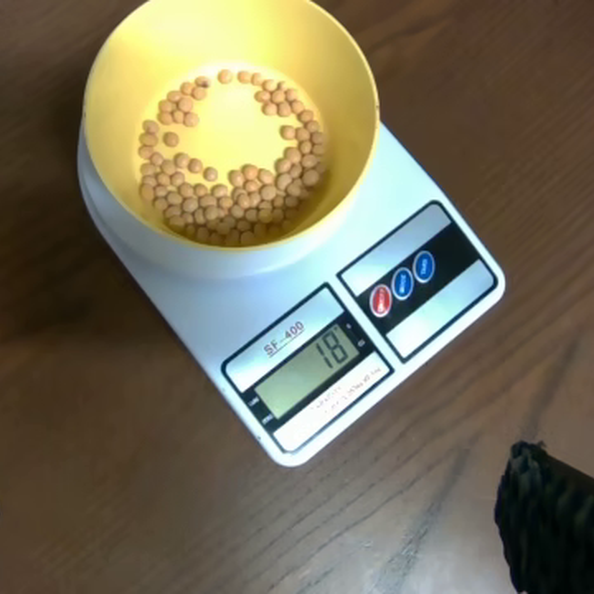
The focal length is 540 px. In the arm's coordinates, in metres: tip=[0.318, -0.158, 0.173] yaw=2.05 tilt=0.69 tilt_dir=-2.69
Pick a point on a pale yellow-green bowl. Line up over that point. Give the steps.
Pale yellow-green bowl: pixel (180, 40)
Spot straight below the gripper: (232, 447)
Gap right in the image ≈ -0.028 m
Gap up in the image ≈ 0.181 m
Image right, in the arm's axes = (cos(yaw), sin(yaw)) = (cos(2.05), sin(2.05)) = (-0.461, 0.887)
Image up, in the arm's axes = (-sin(yaw), cos(yaw)) = (-0.887, -0.461)
Move = gap right × image right + gap up × image up = -0.028 × (-0.461, 0.887) + 0.181 × (-0.887, -0.461) = (-0.148, -0.108) m
Goal = tip + move = (0.318, -0.158) + (-0.148, -0.108) = (0.170, -0.266) m
Distance to move = √((-0.148)² + (-0.108)²) = 0.183 m
Lined up before moving (within 0.02 m)? 0.183 ≥ 0.02, so no
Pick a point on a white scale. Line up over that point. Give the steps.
White scale: pixel (337, 322)
Spot straight below the gripper: (232, 447)
Gap right in the image ≈ 0.050 m
Gap up in the image ≈ 0.062 m
Image right, in the arm's axes = (cos(yaw), sin(yaw)) = (cos(2.05), sin(2.05)) = (-0.461, 0.887)
Image up, in the arm's axes = (-sin(yaw), cos(yaw)) = (-0.887, -0.461)
Move = gap right × image right + gap up × image up = 0.050 × (-0.461, 0.887) + 0.062 × (-0.887, -0.461) = (-0.078, 0.016) m
Goal = tip + move = (0.318, -0.158) + (-0.078, 0.016) = (0.240, -0.142) m
Distance to move = √((-0.078)² + 0.016²) = 0.080 m
Lined up before moving (within 0.02 m)? 0.080 ≥ 0.02, so no
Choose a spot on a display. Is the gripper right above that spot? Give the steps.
Display: pixel (324, 357)
Spot straight below the gripper: (232, 447)
Gap right in the image ≈ 0.044 m
Gap up in the image ≈ 0.045 m
Image right, in the arm's axes = (cos(yaw), sin(yaw)) = (cos(2.05), sin(2.05)) = (-0.461, 0.887)
Image up, in the arm's axes = (-sin(yaw), cos(yaw)) = (-0.887, -0.461)
Move = gap right × image right + gap up × image up = 0.044 × (-0.461, 0.887) + 0.045 × (-0.887, -0.461) = (-0.060, 0.018) m
Goal = tip + move = (0.318, -0.158) + (-0.060, 0.018) = (0.258, -0.140) m
Distance to move = √((-0.060)² + 0.018²) = 0.063 m
Lined up (within 0.02 m)? 0.063 ≥ 0.02, so no
